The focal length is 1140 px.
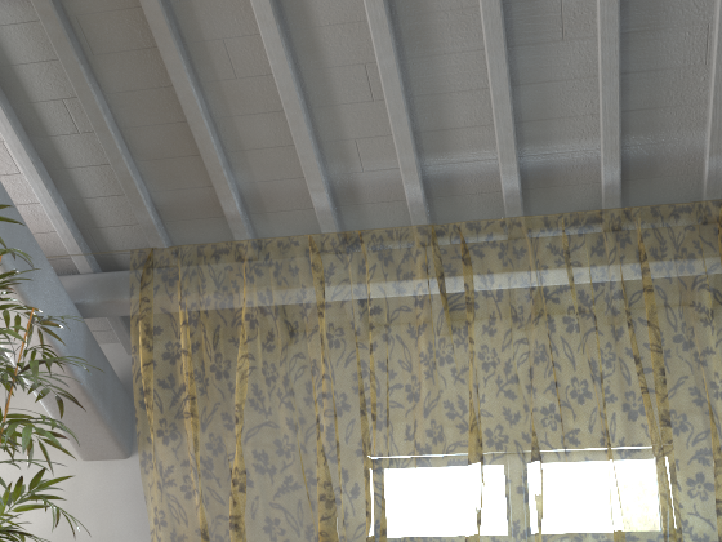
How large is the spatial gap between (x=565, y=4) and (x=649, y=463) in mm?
6881

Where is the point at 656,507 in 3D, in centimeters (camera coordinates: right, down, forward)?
(263, 211, 1028)

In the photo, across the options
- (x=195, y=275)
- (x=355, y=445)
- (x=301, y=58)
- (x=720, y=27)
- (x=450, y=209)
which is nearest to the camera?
(x=720, y=27)

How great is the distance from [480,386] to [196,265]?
129 inches

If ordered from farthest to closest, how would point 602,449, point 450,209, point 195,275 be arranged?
point 195,275, point 602,449, point 450,209

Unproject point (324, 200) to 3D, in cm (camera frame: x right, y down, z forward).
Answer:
(-17, -32, 521)

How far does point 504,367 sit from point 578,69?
664 centimetres

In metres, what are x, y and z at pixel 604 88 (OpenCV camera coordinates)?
(0.96, -0.72, 4.63)

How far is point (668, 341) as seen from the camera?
10.8 meters

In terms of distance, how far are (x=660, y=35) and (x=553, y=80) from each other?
17.5 inches

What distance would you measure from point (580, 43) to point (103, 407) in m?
2.96

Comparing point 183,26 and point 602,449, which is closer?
point 183,26

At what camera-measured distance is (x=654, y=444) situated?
14.0 meters

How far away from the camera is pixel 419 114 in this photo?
4.87 meters

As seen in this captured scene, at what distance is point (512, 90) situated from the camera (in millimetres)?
4752

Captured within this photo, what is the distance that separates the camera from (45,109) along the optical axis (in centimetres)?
495

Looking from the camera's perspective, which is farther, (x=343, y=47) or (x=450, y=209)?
(x=450, y=209)

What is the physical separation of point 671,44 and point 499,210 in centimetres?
113

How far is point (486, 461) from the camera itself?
10.9 metres

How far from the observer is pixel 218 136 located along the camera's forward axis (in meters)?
5.02

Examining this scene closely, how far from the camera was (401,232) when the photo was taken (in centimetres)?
1156

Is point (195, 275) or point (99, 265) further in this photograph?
point (195, 275)

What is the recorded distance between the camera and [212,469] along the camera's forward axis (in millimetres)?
11761
